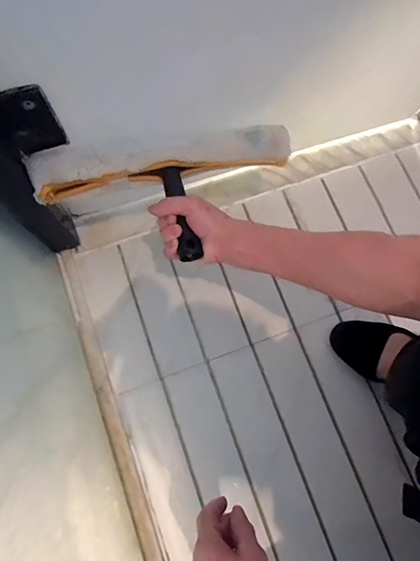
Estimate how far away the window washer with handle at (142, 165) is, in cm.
49.0
